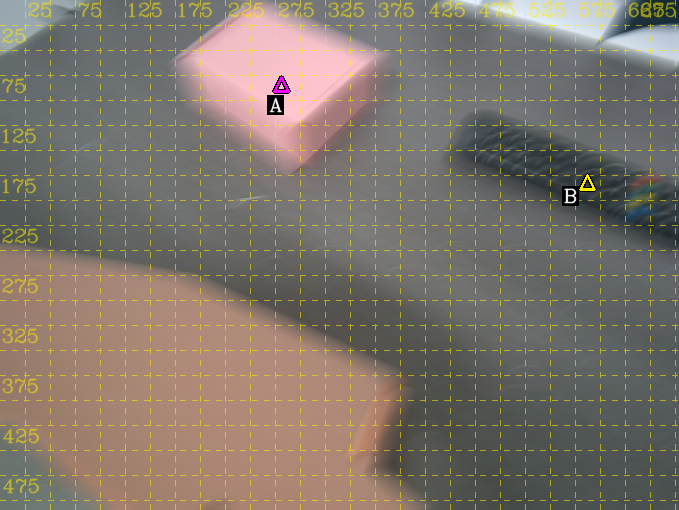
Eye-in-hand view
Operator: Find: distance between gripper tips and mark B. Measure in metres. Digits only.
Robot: 0.263
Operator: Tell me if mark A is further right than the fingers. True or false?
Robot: false
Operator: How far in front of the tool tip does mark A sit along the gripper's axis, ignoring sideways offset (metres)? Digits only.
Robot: 0.257
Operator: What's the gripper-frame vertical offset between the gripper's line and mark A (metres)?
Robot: 0.103 up
